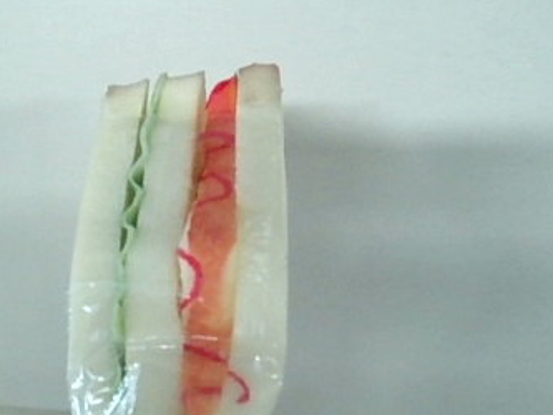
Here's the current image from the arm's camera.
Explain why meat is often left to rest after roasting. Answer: Resting lets the juices settle back through the meat, so fewer run out when it is carved.
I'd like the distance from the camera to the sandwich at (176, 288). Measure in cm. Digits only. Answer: 12.0
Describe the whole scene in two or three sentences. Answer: A layered sandwich, apparently in clear plastic wrap, is set against a plain pale grey background. Between its pale bread-like slices are a wavy green layer and an orange-red layer with thin red squiggles. A soft shadow falls to the right, and nothing else is in view.
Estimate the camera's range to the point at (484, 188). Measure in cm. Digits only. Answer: 27.2
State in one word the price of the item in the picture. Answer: Unknown
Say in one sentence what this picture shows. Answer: The picture shows a sandwich with green and orange-red fillings, seen close up against a plain pale surface.
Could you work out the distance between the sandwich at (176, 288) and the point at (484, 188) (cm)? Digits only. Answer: 18.5
